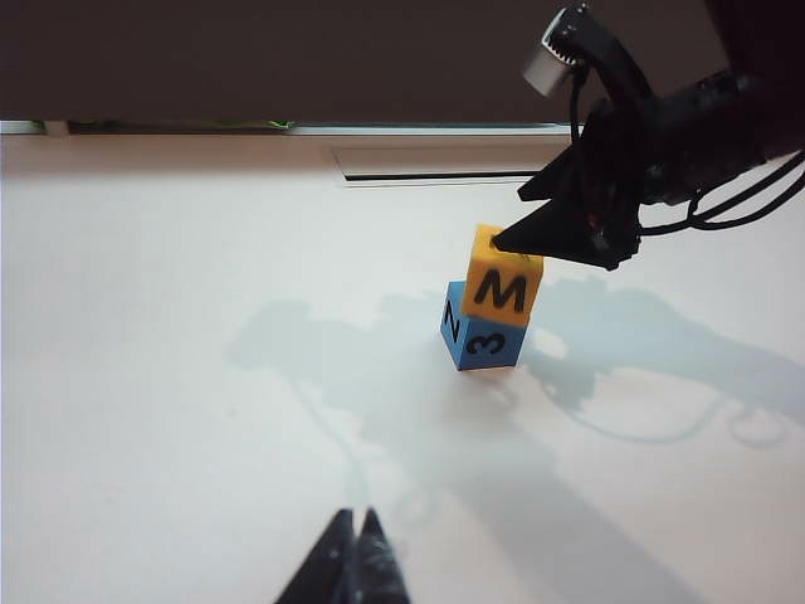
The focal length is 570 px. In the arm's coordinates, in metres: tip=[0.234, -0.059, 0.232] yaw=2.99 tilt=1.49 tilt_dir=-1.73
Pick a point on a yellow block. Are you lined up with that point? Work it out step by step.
Yellow block: at (501, 288)
Where the gripper would land if it went straight down: below the image
Error right in the image: about 0.079 m
Error up in the image: about 0.282 m
Image right, in the arm's axes = (cos(yaw), sin(yaw)) = (cos(2.99), sin(2.99)) = (-0.989, 0.151)
Image up, in the arm's axes = (-sin(yaw), cos(yaw)) = (-0.151, -0.989)
Move = error right * image right + error up * image up = 0.079 * (-0.989, 0.151) + 0.282 * (-0.151, -0.989) = (-0.121, -0.267) m
Goal = tip + move = (0.234, -0.059) + (-0.121, -0.267) = (0.113, -0.326) m
Distance to move = sqrt((-0.121)^2 + (-0.267)^2) = 0.293 m
Lined up (within 0.02 m)? 0.293 >= 0.02, so no
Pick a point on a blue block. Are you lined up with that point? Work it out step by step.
Blue block: at (479, 342)
Where the gripper would land if it went straight down: below the image
Error right in the image: about 0.072 m
Error up in the image: about 0.284 m
Image right, in the arm's axes = (cos(yaw), sin(yaw)) = (cos(2.99), sin(2.99)) = (-0.989, 0.151)
Image up, in the arm's axes = (-sin(yaw), cos(yaw)) = (-0.151, -0.989)
Move = error right * image right + error up * image up = 0.072 * (-0.989, 0.151) + 0.284 * (-0.151, -0.989) = (-0.114, -0.270) m
Goal = tip + move = (0.234, -0.059) + (-0.114, -0.270) = (0.120, -0.329) m
Distance to move = sqrt((-0.114)^2 + (-0.270)^2) = 0.293 m
Lined up (within 0.02 m)? 0.293 >= 0.02, so no
